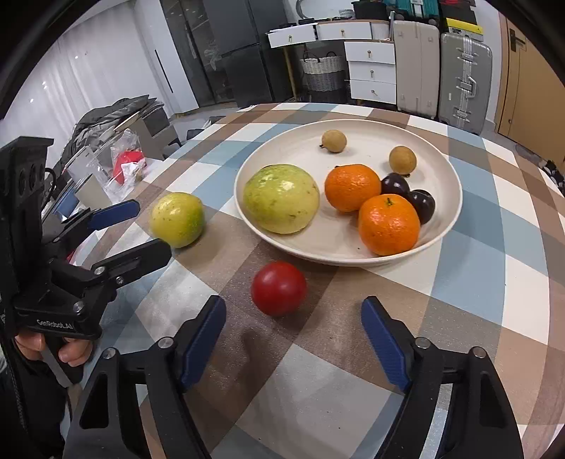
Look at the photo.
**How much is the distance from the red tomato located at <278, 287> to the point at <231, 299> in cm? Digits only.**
5.3

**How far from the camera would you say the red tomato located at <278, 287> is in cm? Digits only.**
12.4

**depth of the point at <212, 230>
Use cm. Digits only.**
20.5

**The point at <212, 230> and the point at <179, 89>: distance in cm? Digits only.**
355.5

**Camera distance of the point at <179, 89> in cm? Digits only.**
233.1

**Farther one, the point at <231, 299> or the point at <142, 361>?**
point at <231, 299>

